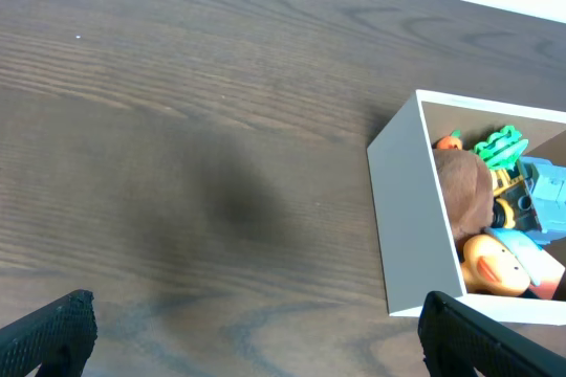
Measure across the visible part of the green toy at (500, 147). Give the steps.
Actual size ≈ 3.5 cm
Opposite edges: (489, 136), (515, 161)
Size in pixels = sqrt((515 - 489)^2 + (161 - 136)^2) = 36 px
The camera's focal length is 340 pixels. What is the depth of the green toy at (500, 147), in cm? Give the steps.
Distance from the camera = focal length * actual size / size in pixels = 340 * 3.5 / 36 = 33.1 cm
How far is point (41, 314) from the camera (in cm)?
7.6
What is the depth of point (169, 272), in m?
0.300
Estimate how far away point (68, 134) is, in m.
0.343
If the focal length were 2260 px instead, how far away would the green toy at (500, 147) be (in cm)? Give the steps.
Distance from the camera = focal length * actual size / size in pixels = 2260 * 3.5 / 36 = 219.7 cm
